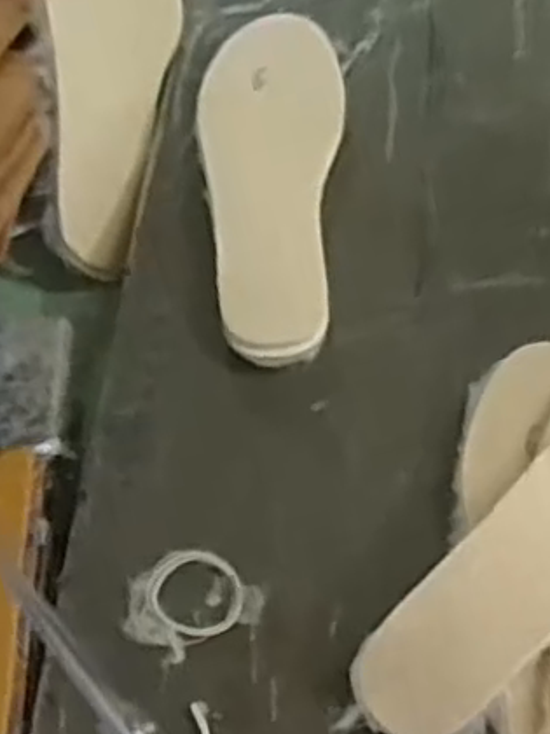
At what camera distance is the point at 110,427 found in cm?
62.9

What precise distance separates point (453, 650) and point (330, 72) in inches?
16.63

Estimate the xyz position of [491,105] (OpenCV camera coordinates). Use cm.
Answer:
(15.2, -17.9, 75.3)

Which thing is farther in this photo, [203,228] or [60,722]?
[203,228]

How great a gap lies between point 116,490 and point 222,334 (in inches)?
4.59

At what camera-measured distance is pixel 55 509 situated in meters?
0.63

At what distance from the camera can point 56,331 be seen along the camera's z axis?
68.6 centimetres

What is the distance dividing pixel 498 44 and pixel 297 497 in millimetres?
381

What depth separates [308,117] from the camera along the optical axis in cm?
73.4

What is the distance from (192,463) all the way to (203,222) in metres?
0.17

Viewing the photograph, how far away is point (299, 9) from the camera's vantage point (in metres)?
0.82

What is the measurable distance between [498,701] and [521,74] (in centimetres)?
46.1

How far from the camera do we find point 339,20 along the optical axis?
810 millimetres

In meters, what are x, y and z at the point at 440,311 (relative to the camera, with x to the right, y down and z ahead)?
(0.105, -0.034, 0.662)

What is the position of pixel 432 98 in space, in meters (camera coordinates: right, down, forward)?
(0.111, -0.184, 0.757)

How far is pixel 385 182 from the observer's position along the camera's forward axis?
71.5 cm

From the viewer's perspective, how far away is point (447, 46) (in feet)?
2.58

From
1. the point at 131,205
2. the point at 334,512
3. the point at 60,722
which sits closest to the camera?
the point at 60,722

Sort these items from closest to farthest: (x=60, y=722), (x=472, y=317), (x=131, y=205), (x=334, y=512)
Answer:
(x=60, y=722)
(x=334, y=512)
(x=472, y=317)
(x=131, y=205)

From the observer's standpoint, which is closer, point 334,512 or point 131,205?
point 334,512

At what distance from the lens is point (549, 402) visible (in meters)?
0.60

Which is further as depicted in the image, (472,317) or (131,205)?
(131,205)

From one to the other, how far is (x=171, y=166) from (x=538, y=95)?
0.26 m
